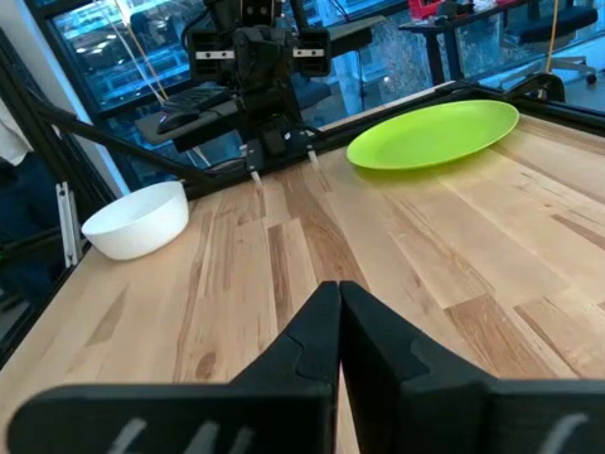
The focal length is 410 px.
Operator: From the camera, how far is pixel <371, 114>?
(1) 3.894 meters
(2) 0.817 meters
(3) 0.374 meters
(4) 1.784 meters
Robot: (2)
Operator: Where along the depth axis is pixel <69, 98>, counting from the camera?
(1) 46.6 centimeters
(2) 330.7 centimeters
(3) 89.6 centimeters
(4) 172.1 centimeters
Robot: (2)
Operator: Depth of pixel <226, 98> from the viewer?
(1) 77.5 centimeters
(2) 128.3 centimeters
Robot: (2)
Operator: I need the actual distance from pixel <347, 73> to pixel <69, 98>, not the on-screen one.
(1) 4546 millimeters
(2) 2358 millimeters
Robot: (2)
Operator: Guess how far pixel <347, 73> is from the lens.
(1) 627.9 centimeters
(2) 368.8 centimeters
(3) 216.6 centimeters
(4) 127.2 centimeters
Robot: (2)
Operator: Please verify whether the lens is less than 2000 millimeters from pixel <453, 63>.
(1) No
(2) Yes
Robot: (1)
